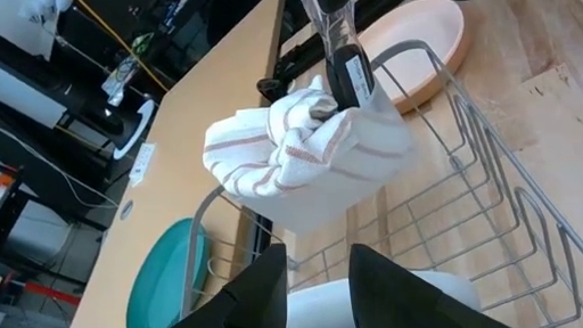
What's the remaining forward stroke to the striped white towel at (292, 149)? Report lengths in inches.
8.3
